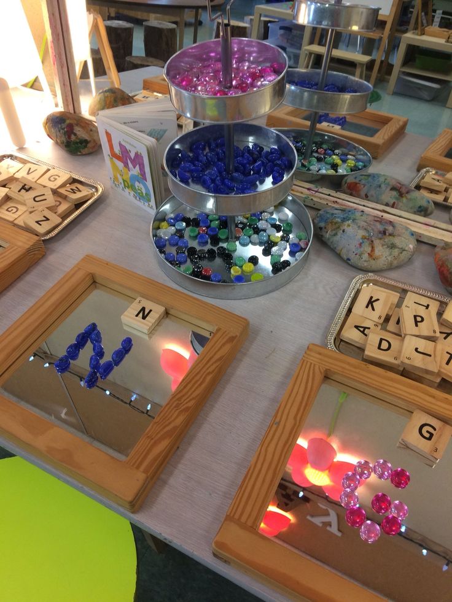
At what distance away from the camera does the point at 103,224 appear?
91cm

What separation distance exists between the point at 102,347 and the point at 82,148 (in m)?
0.62

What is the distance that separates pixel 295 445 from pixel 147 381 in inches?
9.0

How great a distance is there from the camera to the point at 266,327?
728mm

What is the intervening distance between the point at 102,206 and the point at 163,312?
373 millimetres

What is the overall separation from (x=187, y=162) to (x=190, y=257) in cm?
17

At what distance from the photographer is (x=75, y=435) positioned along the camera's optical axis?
0.56 meters

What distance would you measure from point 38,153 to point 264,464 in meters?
0.97

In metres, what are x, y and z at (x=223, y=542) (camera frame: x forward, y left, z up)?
(0.47, 0.00, -0.27)

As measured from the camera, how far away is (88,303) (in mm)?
732

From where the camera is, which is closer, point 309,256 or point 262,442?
point 262,442

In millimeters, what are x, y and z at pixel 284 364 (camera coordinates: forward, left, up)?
(675, -92, -99)

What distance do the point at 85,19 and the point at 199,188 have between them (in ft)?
2.41

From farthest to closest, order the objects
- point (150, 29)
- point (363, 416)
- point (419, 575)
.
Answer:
point (150, 29) > point (363, 416) > point (419, 575)

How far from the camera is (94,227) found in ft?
2.96

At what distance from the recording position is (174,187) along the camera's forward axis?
2.31 ft

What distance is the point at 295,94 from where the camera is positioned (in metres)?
0.95

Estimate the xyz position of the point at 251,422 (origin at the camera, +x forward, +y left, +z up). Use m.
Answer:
(0.60, -0.04, -0.17)

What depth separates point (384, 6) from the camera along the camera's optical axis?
279 centimetres

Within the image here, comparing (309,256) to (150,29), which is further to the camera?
(150,29)

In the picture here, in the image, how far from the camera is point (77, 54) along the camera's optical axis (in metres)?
1.16

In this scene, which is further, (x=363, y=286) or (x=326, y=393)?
(x=363, y=286)

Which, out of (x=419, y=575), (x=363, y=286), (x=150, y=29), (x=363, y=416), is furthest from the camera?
(x=150, y=29)
